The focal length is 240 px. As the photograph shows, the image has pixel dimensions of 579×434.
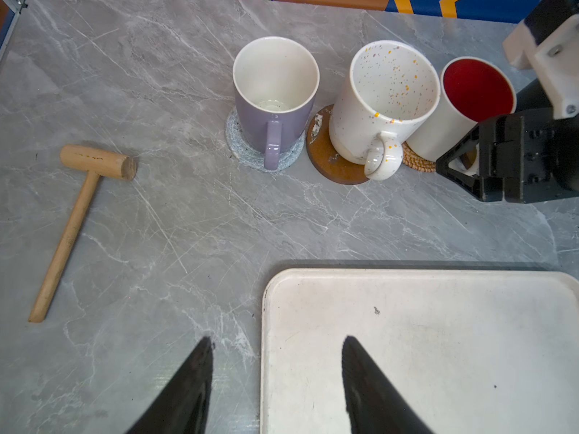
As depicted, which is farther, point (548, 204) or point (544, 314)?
point (548, 204)

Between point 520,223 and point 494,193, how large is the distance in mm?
165

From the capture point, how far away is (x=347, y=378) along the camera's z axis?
94 millimetres

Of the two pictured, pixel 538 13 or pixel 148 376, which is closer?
pixel 538 13

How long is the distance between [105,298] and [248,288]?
0.150 metres

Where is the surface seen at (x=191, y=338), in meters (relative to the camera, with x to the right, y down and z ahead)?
(-0.103, 0.118, 0.251)

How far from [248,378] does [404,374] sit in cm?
16.4

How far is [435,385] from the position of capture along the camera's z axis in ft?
0.870

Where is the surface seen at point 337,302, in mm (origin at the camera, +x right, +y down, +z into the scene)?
(53, 90, 275)

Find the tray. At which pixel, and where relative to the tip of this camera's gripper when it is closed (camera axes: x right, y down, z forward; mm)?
[266,300], offset (-22, 35, 167)

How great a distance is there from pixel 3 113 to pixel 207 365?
16.94 inches

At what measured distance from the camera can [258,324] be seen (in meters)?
0.263

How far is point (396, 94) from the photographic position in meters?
0.287

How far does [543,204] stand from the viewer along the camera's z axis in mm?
344

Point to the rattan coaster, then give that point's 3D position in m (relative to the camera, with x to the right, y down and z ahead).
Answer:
[418,162], at (0.171, -0.069, 0.332)

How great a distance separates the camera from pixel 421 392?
26.2 centimetres

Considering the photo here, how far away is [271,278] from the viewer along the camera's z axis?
0.263 metres

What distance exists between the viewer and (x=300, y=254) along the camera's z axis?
0.944ft

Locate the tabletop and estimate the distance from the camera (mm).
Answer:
(165, 225), 278 mm

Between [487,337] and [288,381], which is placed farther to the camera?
[487,337]
